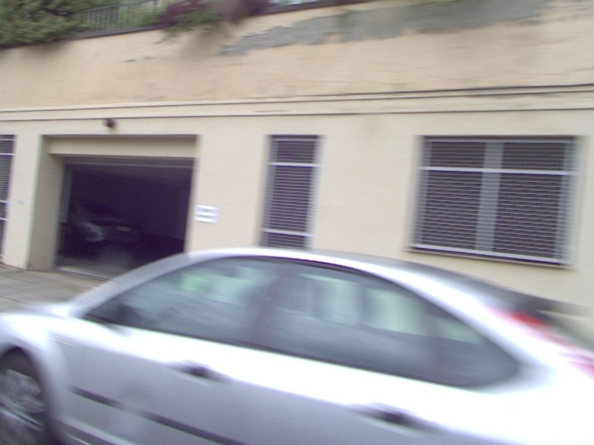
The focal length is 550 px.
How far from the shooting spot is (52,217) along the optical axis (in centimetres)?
1048

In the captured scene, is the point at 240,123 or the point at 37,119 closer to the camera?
the point at 240,123

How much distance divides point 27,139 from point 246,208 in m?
5.24

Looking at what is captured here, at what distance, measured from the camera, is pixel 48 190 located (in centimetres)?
1033

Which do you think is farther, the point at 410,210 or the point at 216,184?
the point at 216,184

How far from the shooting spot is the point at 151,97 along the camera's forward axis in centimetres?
892

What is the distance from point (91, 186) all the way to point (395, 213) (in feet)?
51.2

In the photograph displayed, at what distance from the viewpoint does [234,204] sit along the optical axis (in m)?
8.07

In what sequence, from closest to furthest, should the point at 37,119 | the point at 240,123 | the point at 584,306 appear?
the point at 584,306, the point at 240,123, the point at 37,119

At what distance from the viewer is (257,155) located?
7945 millimetres

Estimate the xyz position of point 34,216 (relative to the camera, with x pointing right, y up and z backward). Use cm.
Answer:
(-506, 11, -1008)

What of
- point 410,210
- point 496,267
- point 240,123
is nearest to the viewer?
point 496,267

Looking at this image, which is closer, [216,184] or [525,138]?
[525,138]

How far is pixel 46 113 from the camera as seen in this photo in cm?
1008

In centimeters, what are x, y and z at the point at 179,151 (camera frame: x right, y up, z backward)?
(-194, 112, -890)

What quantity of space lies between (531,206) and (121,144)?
976 cm

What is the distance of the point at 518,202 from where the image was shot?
13.9 metres

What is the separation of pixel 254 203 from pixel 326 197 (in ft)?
3.69

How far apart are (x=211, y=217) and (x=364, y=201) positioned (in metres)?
2.39

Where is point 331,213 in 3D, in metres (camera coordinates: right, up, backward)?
(0.45, 0.11, -7.38)

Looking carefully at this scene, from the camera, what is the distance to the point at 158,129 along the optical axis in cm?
880

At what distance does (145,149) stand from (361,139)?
156 inches

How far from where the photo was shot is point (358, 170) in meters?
7.28
